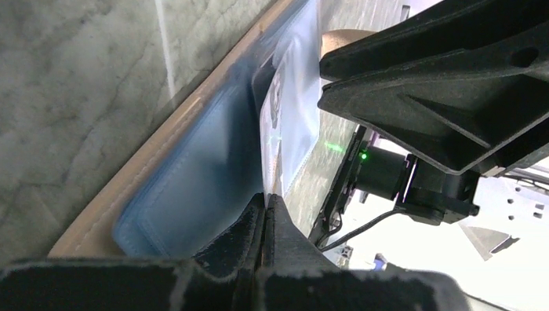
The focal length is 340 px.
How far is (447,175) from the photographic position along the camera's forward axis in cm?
38.5

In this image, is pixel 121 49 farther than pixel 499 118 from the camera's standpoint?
No

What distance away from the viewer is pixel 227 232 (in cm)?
9.8

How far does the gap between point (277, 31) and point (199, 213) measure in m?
0.08

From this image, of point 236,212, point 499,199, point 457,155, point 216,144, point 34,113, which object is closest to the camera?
point 34,113

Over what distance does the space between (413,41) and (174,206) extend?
0.419 ft

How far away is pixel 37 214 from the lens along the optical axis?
71 millimetres

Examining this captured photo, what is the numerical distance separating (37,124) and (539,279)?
296.0 centimetres

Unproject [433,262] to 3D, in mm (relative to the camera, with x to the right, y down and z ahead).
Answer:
(1173, 790, 2444)

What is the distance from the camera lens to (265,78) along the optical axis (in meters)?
0.13

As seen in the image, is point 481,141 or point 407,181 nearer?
point 481,141

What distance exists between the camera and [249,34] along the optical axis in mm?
126

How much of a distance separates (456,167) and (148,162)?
147 mm

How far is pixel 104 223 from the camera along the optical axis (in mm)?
88

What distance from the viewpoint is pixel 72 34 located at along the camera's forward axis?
0.07 m

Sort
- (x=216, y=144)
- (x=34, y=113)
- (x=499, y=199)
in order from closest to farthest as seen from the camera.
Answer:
(x=34, y=113), (x=216, y=144), (x=499, y=199)

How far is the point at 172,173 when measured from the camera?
0.10 m

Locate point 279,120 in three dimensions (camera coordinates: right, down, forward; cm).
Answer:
(0.2, -1.5, 14.9)

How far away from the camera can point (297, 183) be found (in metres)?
0.25

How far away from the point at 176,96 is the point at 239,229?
43 mm

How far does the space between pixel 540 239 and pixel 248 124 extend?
0.40 m

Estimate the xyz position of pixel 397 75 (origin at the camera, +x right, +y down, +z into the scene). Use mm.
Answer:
(52, -34, 143)

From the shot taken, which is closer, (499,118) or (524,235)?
(499,118)
